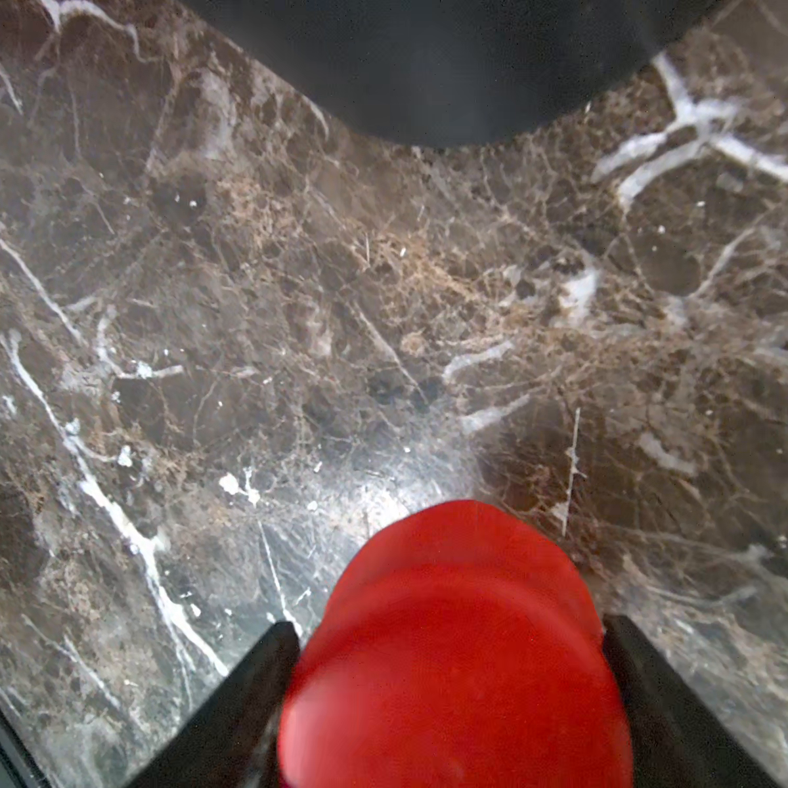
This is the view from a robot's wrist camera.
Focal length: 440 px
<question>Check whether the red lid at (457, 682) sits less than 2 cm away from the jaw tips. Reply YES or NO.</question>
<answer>NO.</answer>
